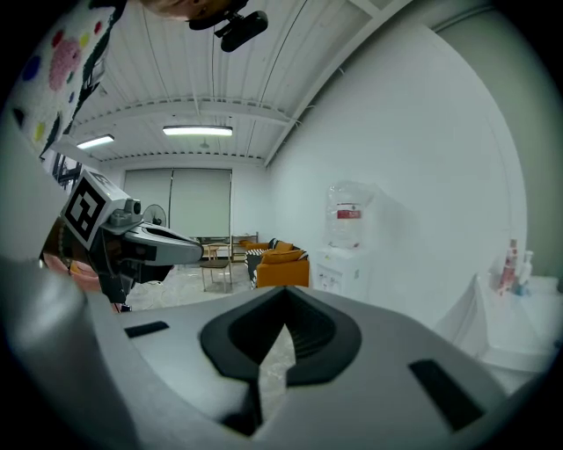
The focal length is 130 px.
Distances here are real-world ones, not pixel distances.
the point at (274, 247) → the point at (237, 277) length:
38.9 in.
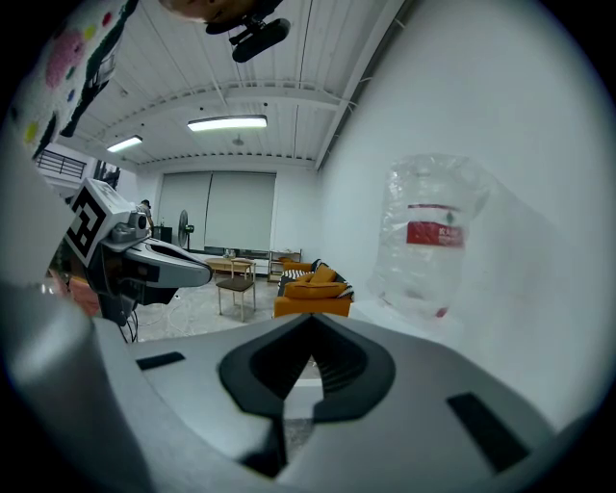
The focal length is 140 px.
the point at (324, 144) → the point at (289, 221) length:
70.3 in.
